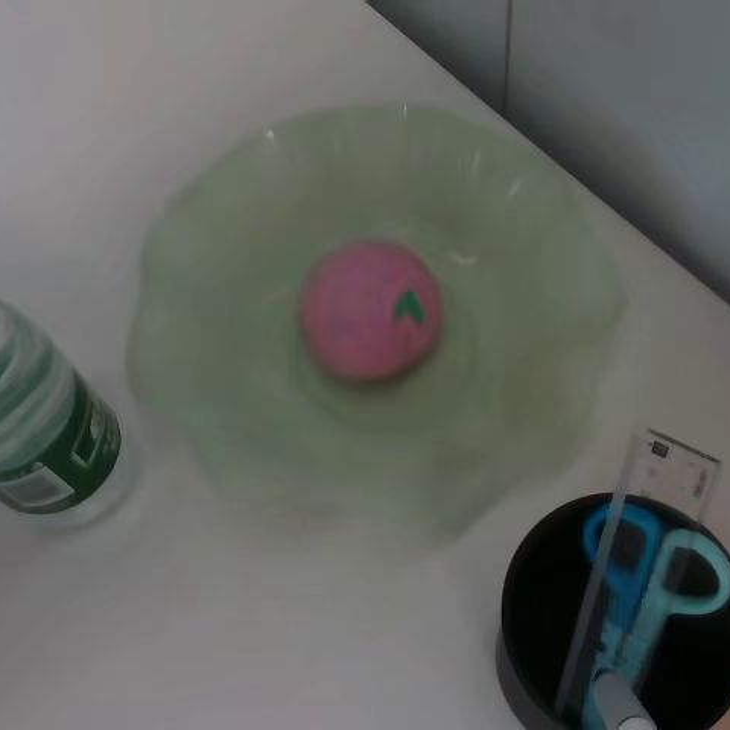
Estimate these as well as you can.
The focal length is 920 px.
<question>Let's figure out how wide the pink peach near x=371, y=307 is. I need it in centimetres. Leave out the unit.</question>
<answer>6.5</answer>
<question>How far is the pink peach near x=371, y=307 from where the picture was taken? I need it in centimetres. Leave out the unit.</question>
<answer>40.8</answer>
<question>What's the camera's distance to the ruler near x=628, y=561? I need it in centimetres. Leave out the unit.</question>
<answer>31.8</answer>
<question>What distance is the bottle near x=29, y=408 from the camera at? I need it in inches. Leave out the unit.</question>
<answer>13.2</answer>
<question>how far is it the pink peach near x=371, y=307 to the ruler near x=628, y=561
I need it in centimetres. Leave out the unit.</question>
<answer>16.2</answer>
